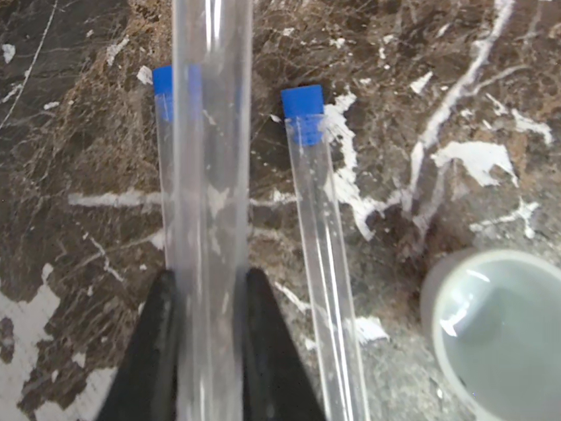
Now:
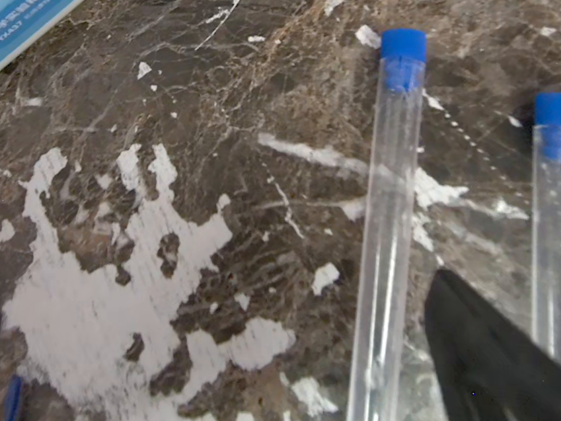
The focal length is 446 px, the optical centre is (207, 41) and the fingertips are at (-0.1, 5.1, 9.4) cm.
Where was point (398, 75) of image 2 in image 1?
[166, 110]
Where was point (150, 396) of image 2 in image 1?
out of view
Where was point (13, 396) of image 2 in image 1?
out of view
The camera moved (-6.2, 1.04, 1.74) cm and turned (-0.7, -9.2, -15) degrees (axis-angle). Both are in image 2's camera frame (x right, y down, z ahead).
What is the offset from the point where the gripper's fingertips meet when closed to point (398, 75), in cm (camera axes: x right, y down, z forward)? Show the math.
In image 1: (166, 110)
Lens distortion: small
Corrected for the turn = (166, 110) rotated by (0.7, 9.2, 15) degrees = (221, 101)
Parallax in x = 221 - 398 = -177 px
Pixels from centre = 221 - 207 = 14 px
Depth = (focal length × move right - pixels from centre × move ahead) / parallax = (446 × (-6.2) - 14 × 1.74) / (-177) = (-2765.2 - 24.36) / (-177) = -2789.56 / (-177) = 15.8 cm
Right of the camera = (x - centre x) × depth / focal length = (398 - 207) × 15.8 / 446 = 6.8 cm
Down from the camera = (y - centre y) × depth / focal length = (75 - 41) × 15.8 / 446 = 1.2 cm
From the fingertips = (right, down, depth) - fingertips = (6.8, 1.2, 15.8) - (-0.1, 5.1, 9.4) = (6.9, -3.9, 6.4) cm
Would closing now pinch that exact spot? no
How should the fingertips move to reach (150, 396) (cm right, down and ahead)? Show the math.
In image 1: out of view, so can't triangulate
Depth ≈ 16.1 cm
Right of the camera ≈ -2.0 cm
Down from the camera ≈ 12.0 cm
From the fingertips = (right, down, depth) - fingertips = (-2.0, 12.0, 16.1) - (-0.1, 5.1, 9.4) = (-1.9, 6.9, 6.7) cm
Would closing now pinch that exact spot? no
